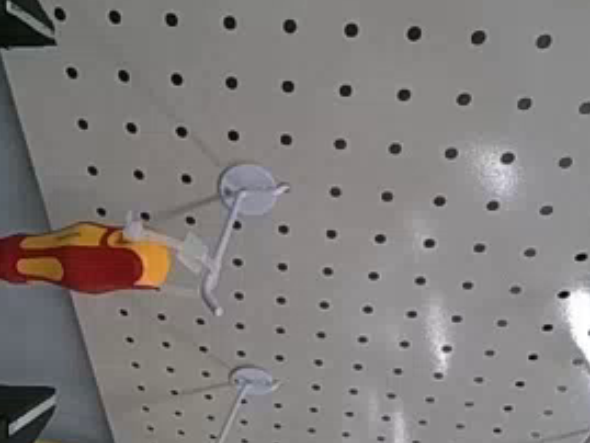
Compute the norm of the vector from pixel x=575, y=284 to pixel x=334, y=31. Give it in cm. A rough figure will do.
About 21 centimeters, straight-line.
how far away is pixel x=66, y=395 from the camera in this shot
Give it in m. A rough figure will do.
It's roughly 0.46 meters from the lens.
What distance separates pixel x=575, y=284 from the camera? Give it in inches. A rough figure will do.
Estimated at 11 inches.
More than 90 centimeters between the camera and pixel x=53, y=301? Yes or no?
No.
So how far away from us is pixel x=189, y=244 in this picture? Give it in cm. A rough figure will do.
I'd estimate 21 centimeters.
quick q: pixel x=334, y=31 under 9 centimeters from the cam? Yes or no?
No.
